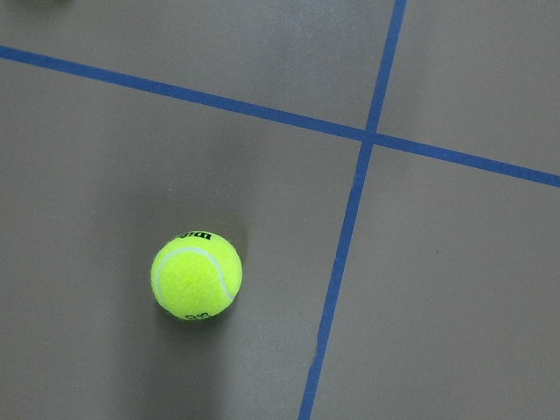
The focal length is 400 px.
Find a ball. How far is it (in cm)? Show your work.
Position in the image: (197, 273)
Opposite edges: (150, 275), (241, 275)
Apparent size = 241 - 150 = 91 px
Physical size ≈ 6.7 cm
Distance = focal length × physical size / apparent size = 400 × 6.7 / 91 = 29.5 cm
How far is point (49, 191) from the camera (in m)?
0.348
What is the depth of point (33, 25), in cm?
34.5
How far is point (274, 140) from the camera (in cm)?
35.2
